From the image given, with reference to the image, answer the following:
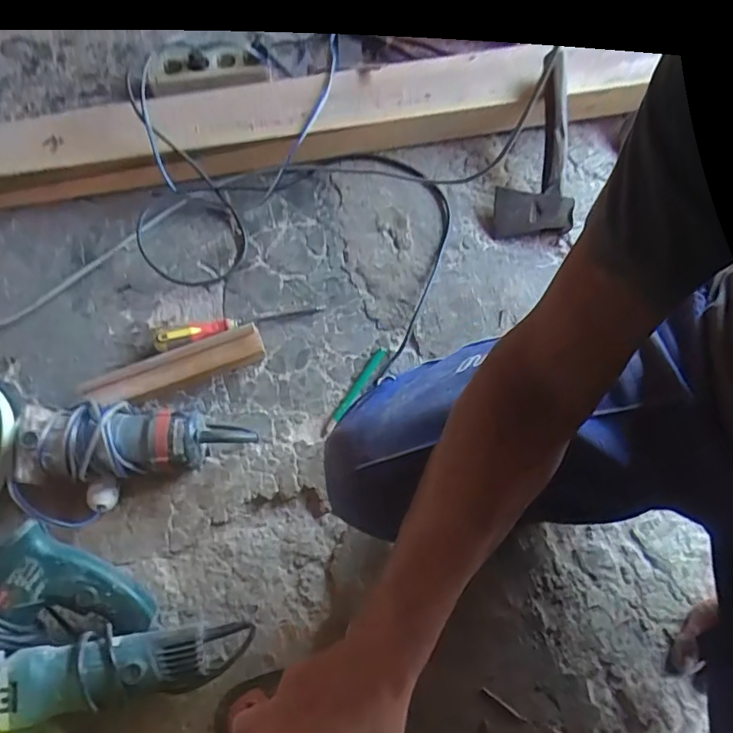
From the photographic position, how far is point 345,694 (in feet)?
1.215

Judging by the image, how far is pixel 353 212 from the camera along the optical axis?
0.861 meters

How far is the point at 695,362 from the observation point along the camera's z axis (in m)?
0.414

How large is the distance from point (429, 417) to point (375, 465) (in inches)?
2.30

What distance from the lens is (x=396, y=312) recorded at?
2.592ft

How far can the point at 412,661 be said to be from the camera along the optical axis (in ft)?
1.244

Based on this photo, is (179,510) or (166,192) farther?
(166,192)

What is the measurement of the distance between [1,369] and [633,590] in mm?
862

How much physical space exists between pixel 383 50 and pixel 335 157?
0.249m

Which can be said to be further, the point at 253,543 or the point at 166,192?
the point at 166,192

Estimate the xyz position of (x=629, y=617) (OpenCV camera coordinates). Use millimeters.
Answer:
(305, 291, 633)

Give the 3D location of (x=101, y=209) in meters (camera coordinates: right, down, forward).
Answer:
(-0.399, -0.236, 0.824)

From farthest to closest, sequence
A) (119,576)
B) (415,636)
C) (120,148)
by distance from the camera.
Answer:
(120,148)
(119,576)
(415,636)

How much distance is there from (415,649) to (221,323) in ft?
1.649

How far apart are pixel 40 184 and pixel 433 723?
871 millimetres

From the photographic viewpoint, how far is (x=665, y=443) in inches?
16.78

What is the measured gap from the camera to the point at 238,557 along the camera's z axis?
66.4 cm

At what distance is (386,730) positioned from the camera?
0.374m

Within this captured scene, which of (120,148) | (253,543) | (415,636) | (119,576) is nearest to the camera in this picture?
(415,636)

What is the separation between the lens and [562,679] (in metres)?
0.607

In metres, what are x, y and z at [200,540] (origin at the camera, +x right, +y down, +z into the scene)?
(-0.203, 0.213, 0.669)

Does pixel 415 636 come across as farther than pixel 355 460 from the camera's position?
No

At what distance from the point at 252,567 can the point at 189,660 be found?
0.120 meters
